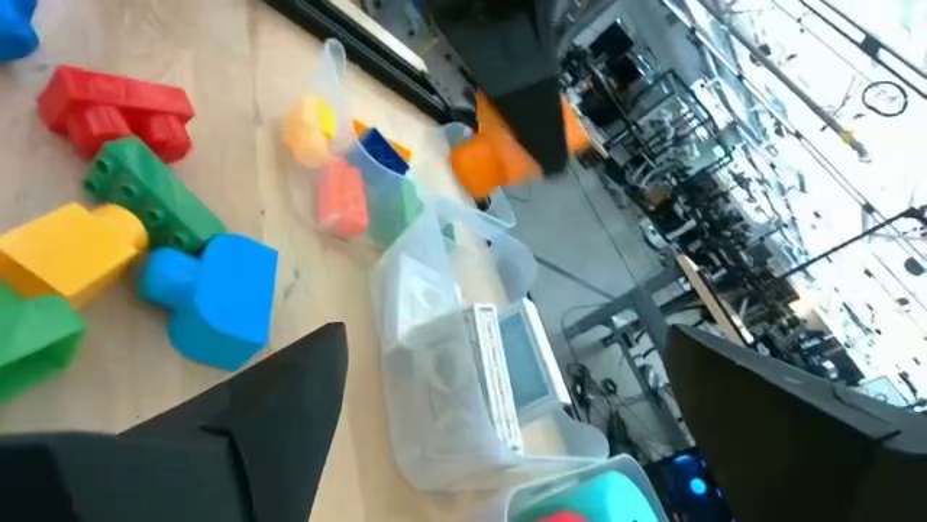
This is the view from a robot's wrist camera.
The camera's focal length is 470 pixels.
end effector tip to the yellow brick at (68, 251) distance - 186 mm.
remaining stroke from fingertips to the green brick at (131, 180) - 130 mm.
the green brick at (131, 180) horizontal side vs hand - Left.
